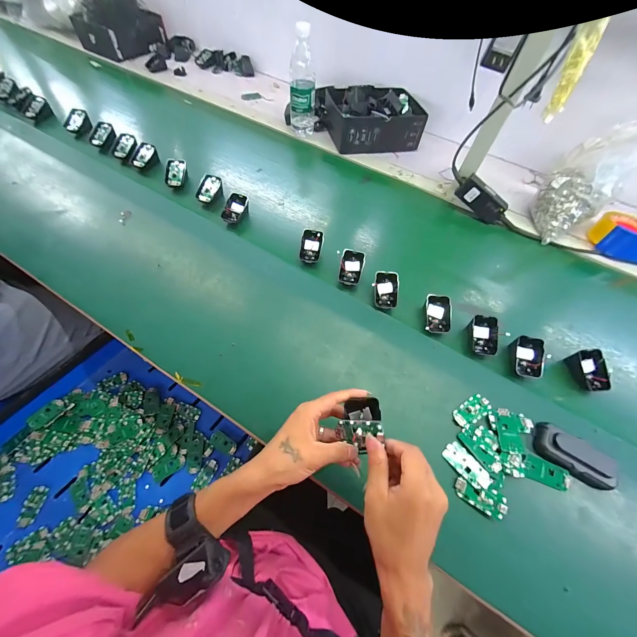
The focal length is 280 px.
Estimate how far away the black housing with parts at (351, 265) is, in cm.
55.1
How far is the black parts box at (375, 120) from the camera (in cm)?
79.3
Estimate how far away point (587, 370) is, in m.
0.46
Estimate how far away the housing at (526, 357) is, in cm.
47.9
